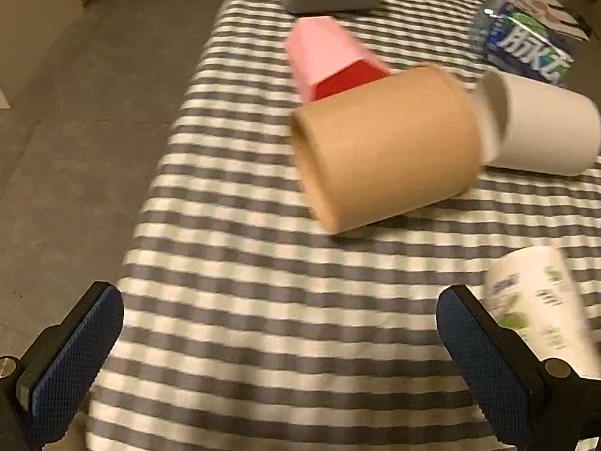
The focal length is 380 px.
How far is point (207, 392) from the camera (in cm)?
16.6
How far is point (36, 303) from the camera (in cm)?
65.0
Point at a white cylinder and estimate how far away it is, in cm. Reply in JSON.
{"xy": [536, 126], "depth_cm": 21.1}
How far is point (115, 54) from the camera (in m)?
1.136
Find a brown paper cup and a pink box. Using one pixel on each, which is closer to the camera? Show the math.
Brown paper cup: at (391, 146), depth: about 17.6 cm
Pink box: at (329, 61), depth: about 23.3 cm
Comparison: 17.6 < 23.3
Answer: brown paper cup
